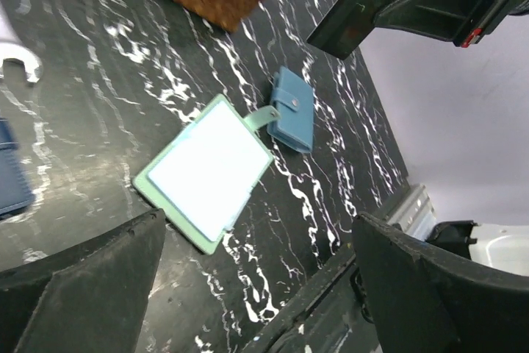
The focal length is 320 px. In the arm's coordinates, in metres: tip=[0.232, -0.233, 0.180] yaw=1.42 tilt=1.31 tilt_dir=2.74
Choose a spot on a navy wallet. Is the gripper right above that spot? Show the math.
Navy wallet: pixel (290, 129)
Where the gripper would land: (124, 248)
Error right in the picture ~ 0.184 m
Error up in the picture ~ 0.169 m
Picture right, in the arm's axes = (cos(yaw), sin(yaw)) = (cos(1.42), sin(1.42)) = (0.150, 0.989)
Picture up, in the arm's axes = (-sin(yaw), cos(yaw)) = (-0.989, 0.150)
Move = error right * picture right + error up * picture up = 0.184 * (0.150, 0.989) + 0.169 * (-0.989, 0.150) = (-0.140, 0.207) m
Target = tip + move = (0.232, -0.233) + (-0.140, 0.207) = (0.092, -0.026) m
Distance to move = sqrt((-0.140)**2 + 0.207**2) = 0.250 m
Lined up (within 0.02 m)? 0.250 >= 0.02, so no
